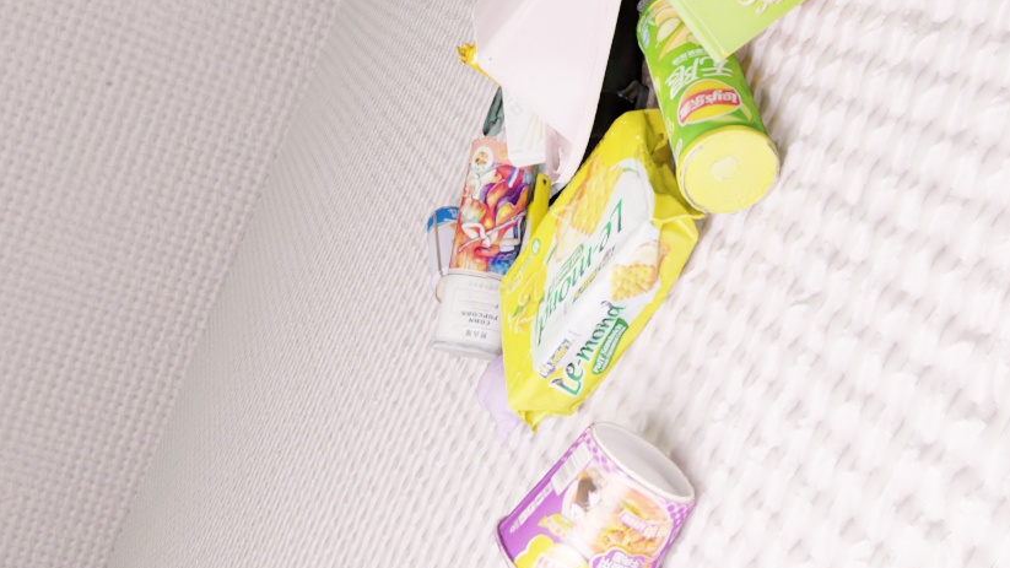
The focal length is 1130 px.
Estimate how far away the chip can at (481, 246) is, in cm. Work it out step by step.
Edge pixels: (497, 137), (452, 351)
True size across the view ~ 21.9 cm
Apparent size = sqrt((497 - 452)**2 + (351 - 137)**2) = 219 px
Depth = focal length * true size / apparent size = 1130 * 21.9 / 219 = 113.0 cm
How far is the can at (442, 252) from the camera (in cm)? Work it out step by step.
Edge pixels: (447, 205), (435, 300)
True size across the view ~ 10.8 cm
Apparent size = sqrt((447 - 435)**2 + (300 - 205)**2) = 96 px
Depth = focal length * true size / apparent size = 1130 * 10.8 / 96 = 127.1 cm
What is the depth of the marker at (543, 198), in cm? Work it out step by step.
Edge pixels: (545, 173), (531, 229)
True size across the view ~ 5.9 cm
Apparent size = sqrt((545 - 531)**2 + (229 - 173)**2) = 58 px
Depth = focal length * true size / apparent size = 1130 * 5.9 / 58 = 114.9 cm
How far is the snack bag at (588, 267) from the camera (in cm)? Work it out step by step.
Edge pixels: (655, 110), (531, 426)
True size across the view ~ 27.4 cm
Apparent size = sqrt((655 - 531)**2 + (426 - 110)**2) = 339 px
Depth = focal length * true size / apparent size = 1130 * 27.4 / 339 = 91.3 cm
